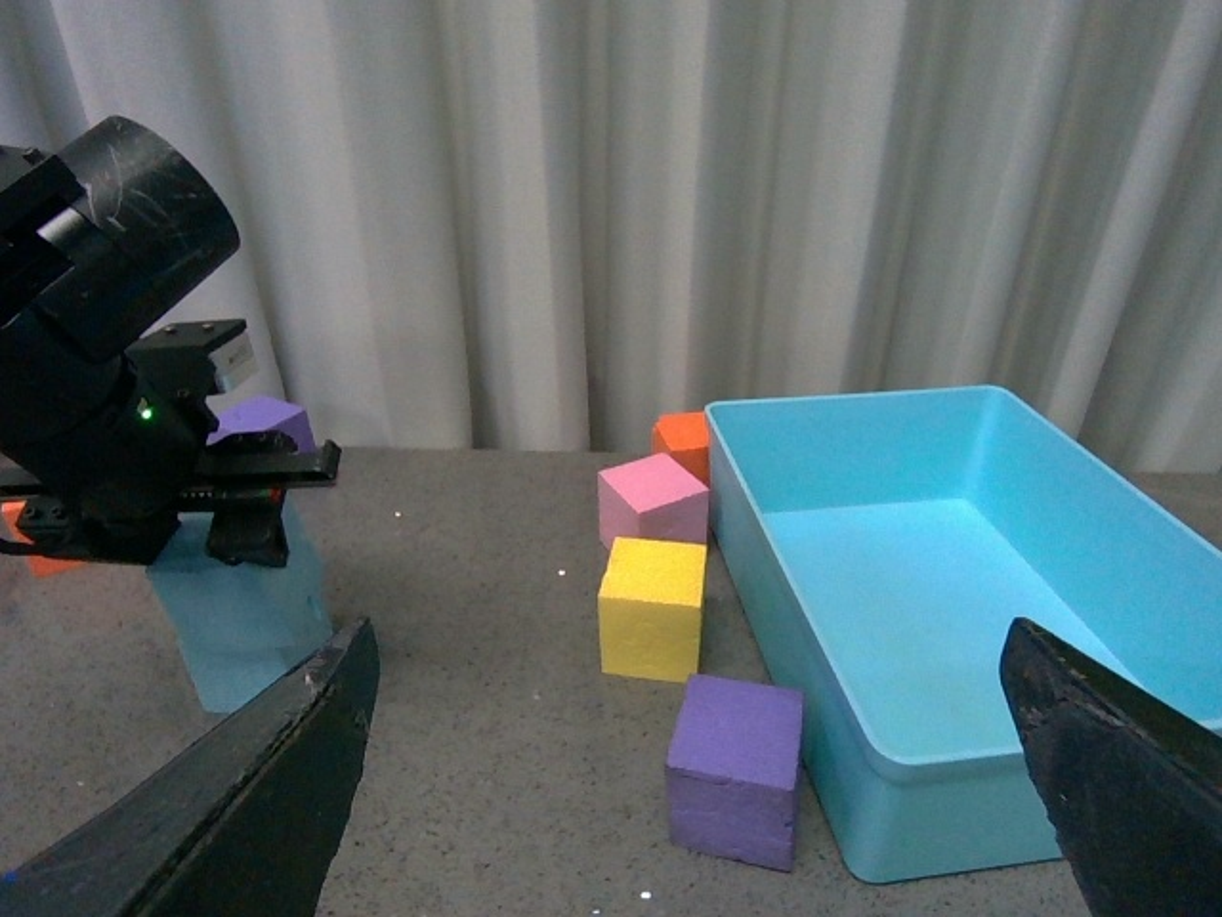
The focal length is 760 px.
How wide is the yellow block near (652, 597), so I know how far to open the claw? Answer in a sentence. Width-wise, the yellow block near (652, 597) comes in at 0.058m.
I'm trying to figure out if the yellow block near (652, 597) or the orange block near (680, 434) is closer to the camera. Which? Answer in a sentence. Between the yellow block near (652, 597) and the orange block near (680, 434), the one closer to the camera is the yellow block.
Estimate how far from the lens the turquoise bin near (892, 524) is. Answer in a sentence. From the viewpoint of this photo, the turquoise bin near (892, 524) is 0.606m away.
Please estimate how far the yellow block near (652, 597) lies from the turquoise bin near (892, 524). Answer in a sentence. The real-world distance between the yellow block near (652, 597) and the turquoise bin near (892, 524) is approximately 0.271m.
